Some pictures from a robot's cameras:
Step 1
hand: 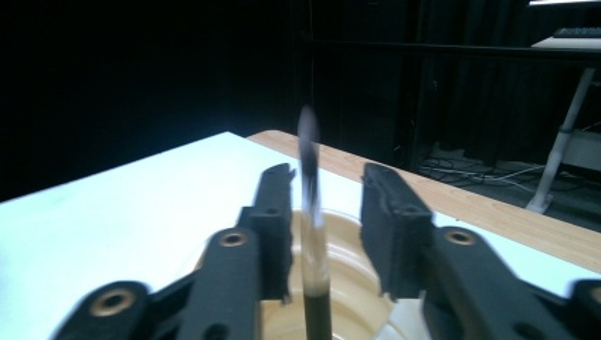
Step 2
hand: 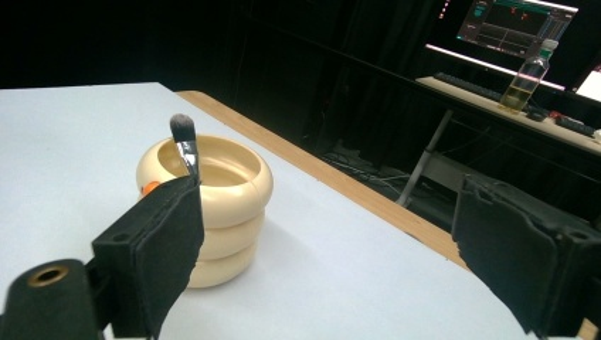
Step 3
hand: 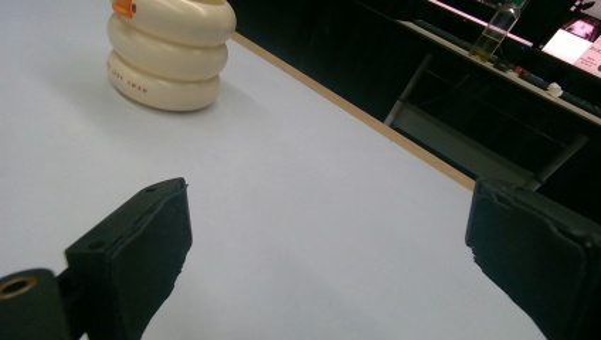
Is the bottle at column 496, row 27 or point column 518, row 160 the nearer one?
bottle at column 496, row 27
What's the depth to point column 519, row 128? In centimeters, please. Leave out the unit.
149.3
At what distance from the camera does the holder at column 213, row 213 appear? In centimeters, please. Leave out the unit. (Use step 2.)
21.1
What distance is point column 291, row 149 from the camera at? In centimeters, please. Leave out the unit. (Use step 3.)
31.8
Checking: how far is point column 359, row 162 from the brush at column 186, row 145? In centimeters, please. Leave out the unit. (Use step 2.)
199.2
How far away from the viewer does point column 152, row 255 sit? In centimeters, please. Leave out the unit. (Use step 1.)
27.6
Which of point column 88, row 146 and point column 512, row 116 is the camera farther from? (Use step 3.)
point column 512, row 116
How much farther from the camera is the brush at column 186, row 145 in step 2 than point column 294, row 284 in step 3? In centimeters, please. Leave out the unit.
5.9
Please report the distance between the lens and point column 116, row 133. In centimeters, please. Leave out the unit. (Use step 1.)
70.0
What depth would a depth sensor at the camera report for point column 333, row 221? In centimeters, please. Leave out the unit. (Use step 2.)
38.3
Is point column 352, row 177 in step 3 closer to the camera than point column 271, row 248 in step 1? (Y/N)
N
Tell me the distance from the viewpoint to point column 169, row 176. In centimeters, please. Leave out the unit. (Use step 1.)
40.9
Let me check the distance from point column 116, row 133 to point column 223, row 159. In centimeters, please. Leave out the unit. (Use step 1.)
40.0
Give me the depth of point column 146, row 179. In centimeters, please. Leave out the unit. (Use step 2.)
21.0
